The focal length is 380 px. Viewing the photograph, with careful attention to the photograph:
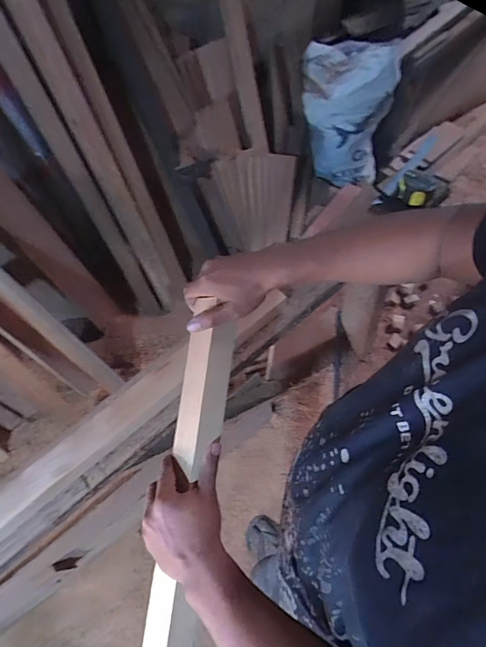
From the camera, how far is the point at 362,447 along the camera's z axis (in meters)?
0.334

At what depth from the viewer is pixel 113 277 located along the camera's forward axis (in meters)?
1.367

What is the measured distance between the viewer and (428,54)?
1222 mm

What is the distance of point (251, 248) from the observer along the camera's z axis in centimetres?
162.3

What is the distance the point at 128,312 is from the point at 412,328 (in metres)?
1.072

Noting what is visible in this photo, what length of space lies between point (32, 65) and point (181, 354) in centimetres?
75.9

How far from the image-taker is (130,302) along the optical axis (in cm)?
143.3

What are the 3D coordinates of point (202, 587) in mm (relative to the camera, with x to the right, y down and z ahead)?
(-44, 289, 419)

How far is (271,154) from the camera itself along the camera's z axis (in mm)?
1304

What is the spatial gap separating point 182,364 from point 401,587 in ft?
1.773

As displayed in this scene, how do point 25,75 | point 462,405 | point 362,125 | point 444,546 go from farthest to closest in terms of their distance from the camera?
point 362,125 > point 25,75 > point 462,405 > point 444,546

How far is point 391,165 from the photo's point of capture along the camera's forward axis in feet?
5.484

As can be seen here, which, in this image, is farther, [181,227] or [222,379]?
[181,227]

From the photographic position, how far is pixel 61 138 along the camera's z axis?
40.66 inches

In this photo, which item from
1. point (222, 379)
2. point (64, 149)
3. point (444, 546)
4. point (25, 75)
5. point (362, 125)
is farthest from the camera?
point (362, 125)

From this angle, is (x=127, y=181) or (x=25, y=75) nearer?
(x=25, y=75)

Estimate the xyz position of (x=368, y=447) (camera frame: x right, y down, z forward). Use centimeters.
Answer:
(10.7, 10.6, 32.7)

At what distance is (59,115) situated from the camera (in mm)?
990

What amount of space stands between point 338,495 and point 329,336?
951 mm

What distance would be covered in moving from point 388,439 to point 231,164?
116.0cm

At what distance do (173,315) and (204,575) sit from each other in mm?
1137

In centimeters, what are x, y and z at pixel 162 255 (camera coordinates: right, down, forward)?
(-29.8, -25.2, 141.8)

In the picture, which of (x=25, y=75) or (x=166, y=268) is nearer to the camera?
(x=25, y=75)
